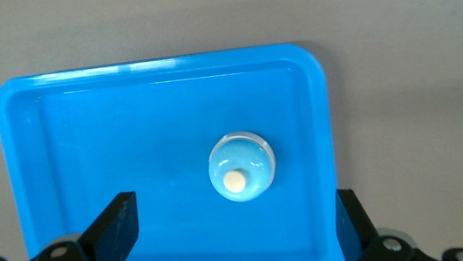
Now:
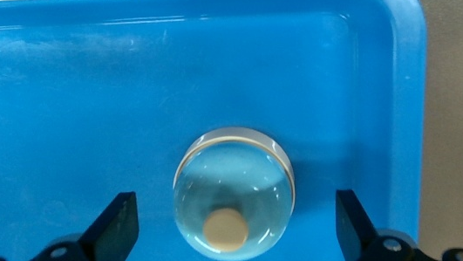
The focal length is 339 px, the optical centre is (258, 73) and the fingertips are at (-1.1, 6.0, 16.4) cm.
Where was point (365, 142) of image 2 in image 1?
[305, 135]
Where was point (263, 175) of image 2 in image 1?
[256, 155]
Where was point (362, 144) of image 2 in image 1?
[303, 136]
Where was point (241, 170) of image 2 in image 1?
[244, 153]
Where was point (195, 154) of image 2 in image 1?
[220, 146]
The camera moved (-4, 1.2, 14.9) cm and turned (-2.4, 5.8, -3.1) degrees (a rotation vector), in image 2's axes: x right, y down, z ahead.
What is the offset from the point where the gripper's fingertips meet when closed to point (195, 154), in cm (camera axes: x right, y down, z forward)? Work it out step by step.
Same point in image 1: (220, 146)
Lens distortion: small
Without the rotation = (220, 146) rotated by (2.4, -5.8, 3.1) degrees = (182, 129)
Shift in y = 129 − 154 = -25 px
Pixels from centre = 129 − 73 = 56 px
Depth = (focal length × move down − pixels from centre × move ahead) ÷ shift = (339 × 1.2 − 56 × 14.9) ÷ (-25) = (406.8 − 834.4) ÷ (-25) = -427.6 ÷ (-25) = 17.1 cm
Right of the camera = (x − centre x) × depth ÷ focal length = (195 − 258) × 17.1 ÷ 339 = -3.2 cm
Down from the camera = (y − centre y) × depth ÷ focal length = (154 − 73) × 17.1 ÷ 339 = 4.1 cm
Offset = (right, down, depth) − fingertips = (-3.2, 4.1, 17.1) − (-1.1, 6.0, 16.4) = (-2.1, -1.9, 0.7) cm
Would closing now pinch that exact spot? maybe
